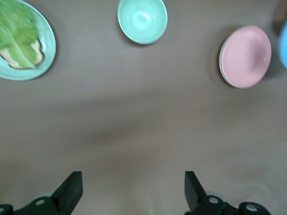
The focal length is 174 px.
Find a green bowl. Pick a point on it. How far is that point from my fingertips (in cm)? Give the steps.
Where the fingertips would meet: pixel (134, 175), depth ≈ 16.4 cm
Green bowl: pixel (142, 20), depth ≈ 50.3 cm
Forward = object depth − fingertip depth = 50.3 − 16.4 = 33.9 cm
Right of the fingertips ≈ 0.3 cm
Down from the fingertips ≈ -32.2 cm
Total distance = √(forward² + right² + down²) = √(33.9² + 0.3² + (-32.2)²) = 46.8 cm
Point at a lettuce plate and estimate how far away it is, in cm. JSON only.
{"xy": [27, 42], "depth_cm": 44.6}
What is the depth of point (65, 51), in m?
0.491
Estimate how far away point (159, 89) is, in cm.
57.5
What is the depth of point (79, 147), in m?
0.565
